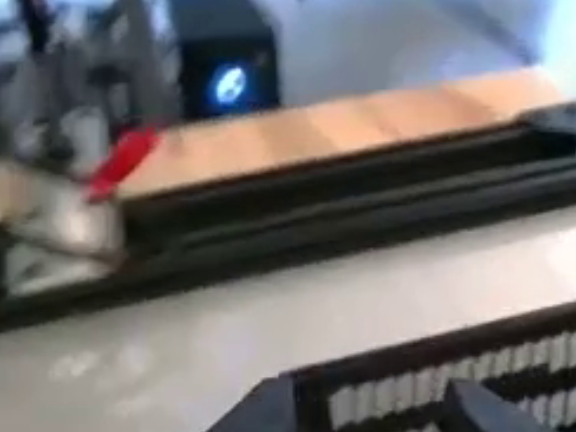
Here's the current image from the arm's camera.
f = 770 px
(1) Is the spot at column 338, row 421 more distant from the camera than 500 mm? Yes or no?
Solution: No.
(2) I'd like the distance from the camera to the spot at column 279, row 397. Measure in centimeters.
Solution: 9.6 cm.
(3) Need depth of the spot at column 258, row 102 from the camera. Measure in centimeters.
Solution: 181.3 cm.
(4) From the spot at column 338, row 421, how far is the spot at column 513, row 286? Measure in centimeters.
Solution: 14.4 cm.
